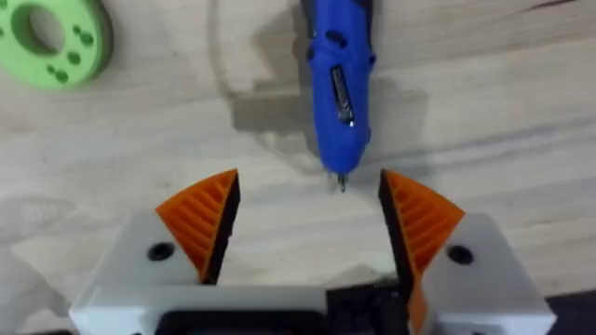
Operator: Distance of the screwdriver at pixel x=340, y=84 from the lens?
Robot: approximately 26.4 cm
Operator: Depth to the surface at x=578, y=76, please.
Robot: approximately 31.5 cm
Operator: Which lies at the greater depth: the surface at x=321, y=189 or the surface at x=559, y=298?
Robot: the surface at x=559, y=298
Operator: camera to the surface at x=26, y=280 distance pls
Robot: approximately 38.3 cm
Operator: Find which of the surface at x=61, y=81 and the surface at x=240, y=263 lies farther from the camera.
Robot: the surface at x=240, y=263
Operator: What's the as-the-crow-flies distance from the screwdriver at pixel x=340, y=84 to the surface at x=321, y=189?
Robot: approximately 12.5 cm
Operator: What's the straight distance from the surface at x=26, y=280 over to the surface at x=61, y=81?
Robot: approximately 25.4 cm
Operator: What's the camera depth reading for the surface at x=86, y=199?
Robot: approximately 34.4 cm
